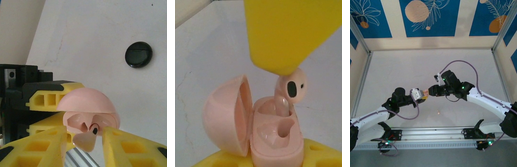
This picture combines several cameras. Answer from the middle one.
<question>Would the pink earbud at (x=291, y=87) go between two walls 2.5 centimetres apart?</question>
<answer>Yes.</answer>
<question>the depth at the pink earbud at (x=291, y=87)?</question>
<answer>74 millimetres.</answer>
